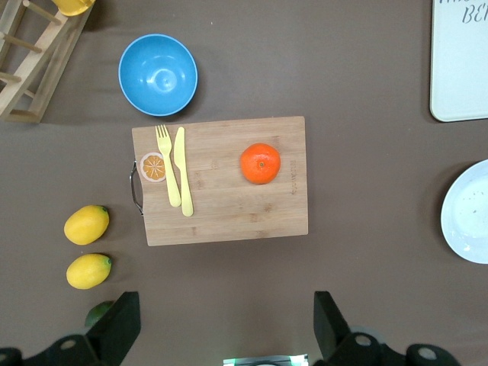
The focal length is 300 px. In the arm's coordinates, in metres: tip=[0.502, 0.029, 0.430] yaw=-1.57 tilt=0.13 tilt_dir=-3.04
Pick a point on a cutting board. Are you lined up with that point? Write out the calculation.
Cutting board: at (236, 209)
Going straight down, the gripper lands at: (238, 172)
Error right in the picture ~ -0.005 m
Error up in the picture ~ -0.074 m
Picture right, in the arm's axes = (cos(yaw), sin(yaw)) = (cos(-1.57), sin(-1.57)) = (0.001, -1.000)
Picture up, in the arm's axes = (-sin(yaw), cos(yaw)) = (1.000, 0.001)
Move = error right * picture right + error up * picture up = -0.005 * (0.001, -1.000) + (-0.074) * (1.000, 0.001) = (-0.074, 0.005) m
New position = tip + move = (0.502, 0.029) + (-0.074, 0.005) = (0.428, 0.034) m
Length of the move = sqrt((-0.074)**2 + 0.005**2) = 0.074 m
Lined up (within 0.02 m)? 0.074 >= 0.02, so no
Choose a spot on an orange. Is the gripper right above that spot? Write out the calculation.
Orange: at (260, 159)
Going straight down, the gripper lands at: (238, 172)
Error right in the picture ~ 0.040 m
Error up in the picture ~ 0.030 m
Picture right, in the arm's axes = (cos(yaw), sin(yaw)) = (cos(-1.57), sin(-1.57)) = (0.001, -1.000)
Picture up, in the arm's axes = (-sin(yaw), cos(yaw)) = (1.000, 0.001)
Move = error right * picture right + error up * picture up = 0.040 * (0.001, -1.000) + 0.030 * (1.000, 0.001) = (0.030, -0.040) m
New position = tip + move = (0.502, 0.029) + (0.030, -0.040) = (0.532, -0.011) m
Length of the move = sqrt(0.030**2 + (-0.040)**2) = 0.050 m
Lined up (within 0.02 m)? 0.050 >= 0.02, so no
